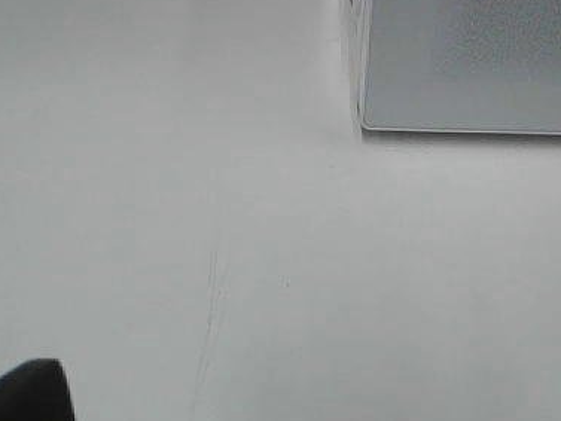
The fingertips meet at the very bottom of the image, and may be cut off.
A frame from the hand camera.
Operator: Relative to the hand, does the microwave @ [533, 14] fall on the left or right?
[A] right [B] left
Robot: [A] right
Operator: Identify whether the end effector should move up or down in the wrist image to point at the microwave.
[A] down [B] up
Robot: [B] up
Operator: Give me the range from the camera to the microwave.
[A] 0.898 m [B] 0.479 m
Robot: [B] 0.479 m
